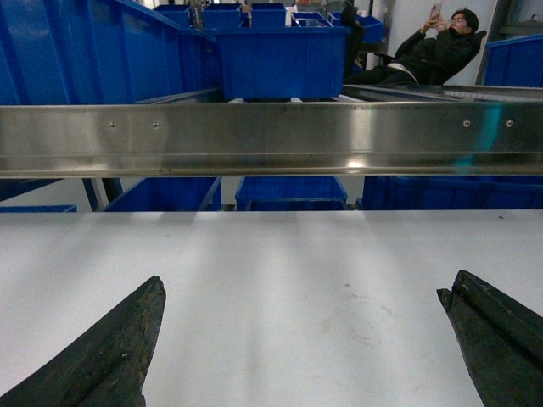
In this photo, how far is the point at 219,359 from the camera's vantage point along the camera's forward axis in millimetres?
325

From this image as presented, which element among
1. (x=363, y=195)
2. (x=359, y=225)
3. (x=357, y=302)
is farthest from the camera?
(x=363, y=195)

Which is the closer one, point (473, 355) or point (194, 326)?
point (473, 355)

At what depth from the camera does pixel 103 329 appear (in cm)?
7.6

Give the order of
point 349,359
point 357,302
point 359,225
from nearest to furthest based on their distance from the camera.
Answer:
point 349,359
point 357,302
point 359,225

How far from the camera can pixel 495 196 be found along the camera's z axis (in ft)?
2.73

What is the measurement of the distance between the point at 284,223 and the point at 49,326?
0.32 meters

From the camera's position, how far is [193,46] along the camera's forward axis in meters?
0.87

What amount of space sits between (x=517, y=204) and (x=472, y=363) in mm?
928

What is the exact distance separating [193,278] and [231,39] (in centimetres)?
67.7

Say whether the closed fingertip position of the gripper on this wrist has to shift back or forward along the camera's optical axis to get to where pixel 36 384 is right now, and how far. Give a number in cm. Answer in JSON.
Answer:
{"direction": "back", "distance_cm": 3.7}

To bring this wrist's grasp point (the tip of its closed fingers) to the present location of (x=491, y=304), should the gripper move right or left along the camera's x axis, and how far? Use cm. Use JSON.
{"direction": "right", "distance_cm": 4.2}

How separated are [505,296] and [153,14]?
2.411 feet

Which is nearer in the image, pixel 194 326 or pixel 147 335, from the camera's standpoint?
pixel 147 335

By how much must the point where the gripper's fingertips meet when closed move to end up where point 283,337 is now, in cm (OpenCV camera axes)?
(-0.5, 10.3, 24.7)

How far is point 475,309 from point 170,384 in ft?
0.94

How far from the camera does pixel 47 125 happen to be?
17.33 inches

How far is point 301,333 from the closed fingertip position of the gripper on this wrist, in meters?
0.27

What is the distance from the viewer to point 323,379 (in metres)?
0.31

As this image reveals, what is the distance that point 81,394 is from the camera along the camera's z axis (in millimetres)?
64

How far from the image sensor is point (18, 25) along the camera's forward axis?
0.42 metres

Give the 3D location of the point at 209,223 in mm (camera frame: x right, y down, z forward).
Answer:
(-109, 17, 533)

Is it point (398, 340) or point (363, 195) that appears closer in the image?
point (398, 340)

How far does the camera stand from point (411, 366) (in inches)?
12.48

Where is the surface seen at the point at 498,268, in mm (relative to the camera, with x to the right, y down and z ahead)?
(280, 72, 443)

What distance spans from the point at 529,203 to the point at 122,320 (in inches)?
39.48

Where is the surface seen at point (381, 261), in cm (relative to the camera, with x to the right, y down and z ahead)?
(13.2, 6.5, 45.2)
